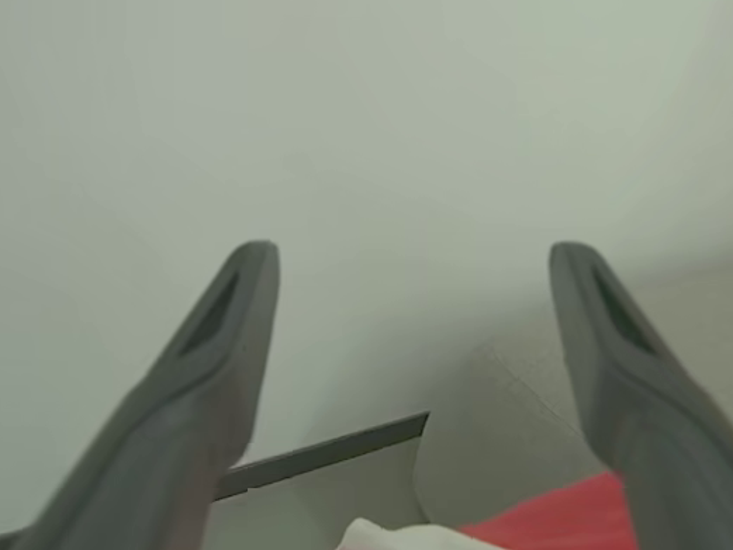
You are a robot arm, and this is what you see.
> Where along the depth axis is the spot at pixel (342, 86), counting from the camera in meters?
approx. 0.756m
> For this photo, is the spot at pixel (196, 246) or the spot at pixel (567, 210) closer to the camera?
the spot at pixel (196, 246)
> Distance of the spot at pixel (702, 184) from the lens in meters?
approx. 1.180m
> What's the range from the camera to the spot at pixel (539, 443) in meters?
approx. 0.699m
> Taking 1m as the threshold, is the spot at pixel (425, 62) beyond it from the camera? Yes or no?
no
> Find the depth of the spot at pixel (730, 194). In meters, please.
approx. 1.245m
